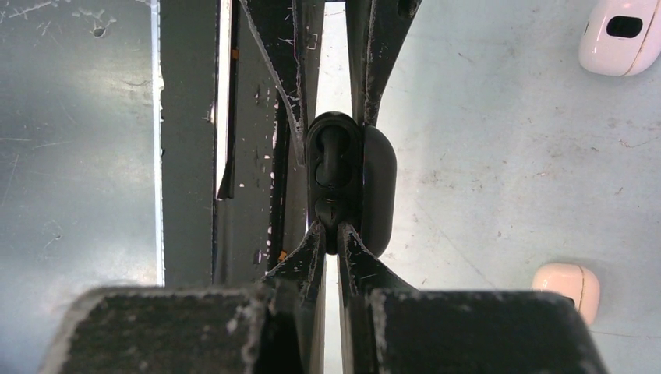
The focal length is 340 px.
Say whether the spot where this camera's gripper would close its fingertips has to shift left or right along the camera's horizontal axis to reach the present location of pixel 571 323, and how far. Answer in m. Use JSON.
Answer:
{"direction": "right", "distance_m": 0.025}

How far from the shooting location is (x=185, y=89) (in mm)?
309

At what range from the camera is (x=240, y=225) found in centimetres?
32.7

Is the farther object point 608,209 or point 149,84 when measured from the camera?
point 149,84

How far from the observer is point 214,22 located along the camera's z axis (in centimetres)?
29.0

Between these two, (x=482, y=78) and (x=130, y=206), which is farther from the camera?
(x=130, y=206)

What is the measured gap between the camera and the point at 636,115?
0.24 meters

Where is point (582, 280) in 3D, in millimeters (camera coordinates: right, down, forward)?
(188, 70, 250)

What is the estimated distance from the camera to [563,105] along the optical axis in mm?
248

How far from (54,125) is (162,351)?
43.8cm

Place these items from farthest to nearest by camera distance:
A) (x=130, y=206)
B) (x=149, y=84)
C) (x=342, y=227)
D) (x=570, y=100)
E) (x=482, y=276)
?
(x=130, y=206) > (x=149, y=84) > (x=482, y=276) > (x=570, y=100) > (x=342, y=227)

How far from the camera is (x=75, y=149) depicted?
354mm

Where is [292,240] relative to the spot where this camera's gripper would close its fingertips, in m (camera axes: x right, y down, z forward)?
(-0.040, 0.035, 0.185)

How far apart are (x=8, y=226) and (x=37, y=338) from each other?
15.0 centimetres

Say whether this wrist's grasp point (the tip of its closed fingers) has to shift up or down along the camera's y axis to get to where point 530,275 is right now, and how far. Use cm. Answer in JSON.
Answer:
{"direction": "down", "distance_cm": 5.6}

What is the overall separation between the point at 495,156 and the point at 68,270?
476 mm

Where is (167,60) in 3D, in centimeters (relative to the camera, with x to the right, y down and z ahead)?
(-15.3, -11.7, 30.8)

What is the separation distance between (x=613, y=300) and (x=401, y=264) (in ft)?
0.56

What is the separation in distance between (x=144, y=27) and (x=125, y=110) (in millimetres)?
81

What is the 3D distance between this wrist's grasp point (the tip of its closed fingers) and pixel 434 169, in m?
0.16

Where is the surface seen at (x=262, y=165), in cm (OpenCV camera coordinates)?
(-6.6, -2.0, 31.0)

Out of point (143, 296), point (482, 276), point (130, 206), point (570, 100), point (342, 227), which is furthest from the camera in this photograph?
point (130, 206)

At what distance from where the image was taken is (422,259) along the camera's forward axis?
0.30 m

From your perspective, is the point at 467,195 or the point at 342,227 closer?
the point at 342,227

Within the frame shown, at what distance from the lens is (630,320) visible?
267mm

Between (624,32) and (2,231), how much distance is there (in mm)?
636

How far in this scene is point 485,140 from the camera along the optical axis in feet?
0.87
